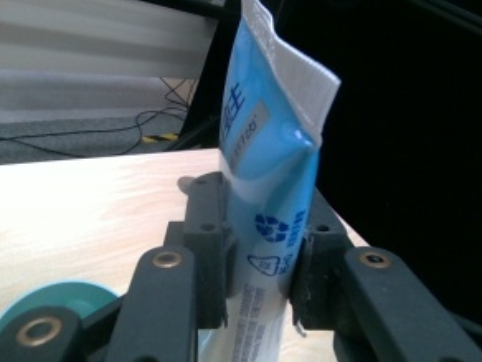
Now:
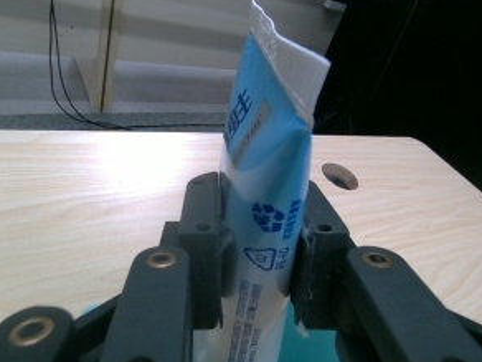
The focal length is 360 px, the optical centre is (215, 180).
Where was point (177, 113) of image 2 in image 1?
[66, 120]
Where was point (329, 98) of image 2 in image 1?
[212, 102]
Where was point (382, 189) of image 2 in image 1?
hidden
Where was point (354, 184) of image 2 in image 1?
hidden
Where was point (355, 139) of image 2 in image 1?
[211, 152]
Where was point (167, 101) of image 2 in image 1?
[55, 108]
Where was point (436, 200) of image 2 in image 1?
hidden
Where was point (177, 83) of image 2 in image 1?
[64, 89]
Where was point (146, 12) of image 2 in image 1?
[21, 19]
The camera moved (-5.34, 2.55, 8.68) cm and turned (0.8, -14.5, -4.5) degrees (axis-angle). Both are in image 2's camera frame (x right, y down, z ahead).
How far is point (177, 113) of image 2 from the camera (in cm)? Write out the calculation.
In image 1: (66, 120)
Lens distortion: small
With the camera's turn undone = (66, 120) rotated by (-0.8, 14.5, 4.5) degrees = (169, 122)
Parallax in y = 122 − 113 = 9 px, too small to triangulate
Estimated depth ≈ 176.1 cm
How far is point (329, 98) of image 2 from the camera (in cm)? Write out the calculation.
In image 1: (212, 102)
Lens distortion: small
With the camera's turn undone = (212, 102) rotated by (-0.8, 14.5, 4.5) degrees = (311, 108)
Parallax in x = 311 − 329 = -18 px
Pixels from centre = 311 − 215 = 96 px
Depth = (focal length × move right − pixels from centre × move ahead) / parallax = (360 × (-5.34) − 96 × 8.68) / (-18) = (-1922.4 − 833.28) / (-18) = -2755.68 / (-18) = 153.1 cm
